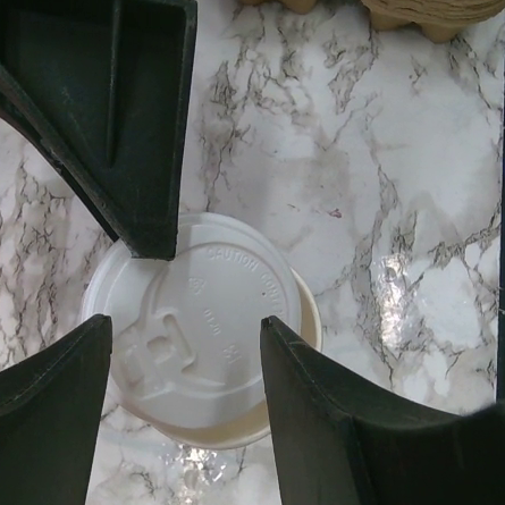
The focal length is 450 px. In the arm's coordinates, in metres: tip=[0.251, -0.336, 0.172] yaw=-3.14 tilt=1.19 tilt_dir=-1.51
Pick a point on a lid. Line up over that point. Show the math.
Lid: pixel (186, 314)
Going straight down, the gripper lands at: (195, 338)
Error right in the picture ~ -0.003 m
Error up in the picture ~ 0.008 m
Picture right, in the arm's axes = (cos(yaw), sin(yaw)) = (cos(-3.14), sin(-3.14)) = (-1.000, -0.002)
Picture up, in the arm's axes = (-sin(yaw), cos(yaw)) = (0.002, -1.000)
Move = error right * picture right + error up * picture up = -0.003 * (-1.000, -0.002) + 0.008 * (0.002, -1.000) = (0.003, -0.008) m
Target = tip + move = (0.251, -0.336) + (0.003, -0.008) = (0.254, -0.344) m
Distance to move = sqrt(0.003**2 + (-0.008)**2) = 0.009 m
Lined up to begin with (within 0.02 m)? 0.009 < 0.02, so yes
